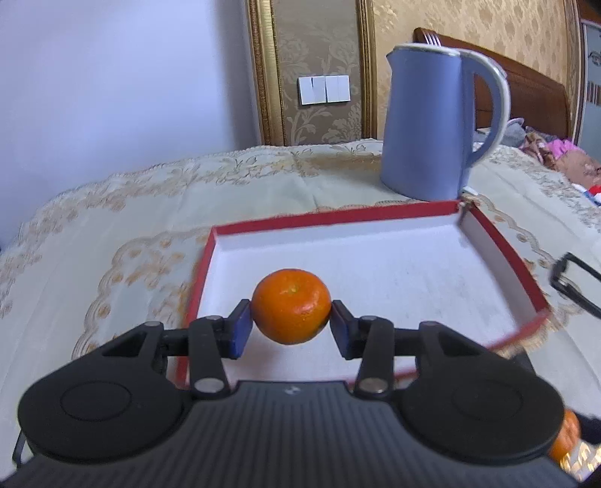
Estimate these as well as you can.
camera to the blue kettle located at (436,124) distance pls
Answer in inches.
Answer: It's about 13.0 inches away.
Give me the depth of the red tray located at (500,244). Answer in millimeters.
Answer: That's 253 millimeters.
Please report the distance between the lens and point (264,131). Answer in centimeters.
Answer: Around 82.0 centimeters.
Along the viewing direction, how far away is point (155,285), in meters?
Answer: That's 0.286 meters.
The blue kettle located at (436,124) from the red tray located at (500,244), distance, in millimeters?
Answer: About 185 millimeters, straight-line.
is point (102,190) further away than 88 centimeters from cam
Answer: No
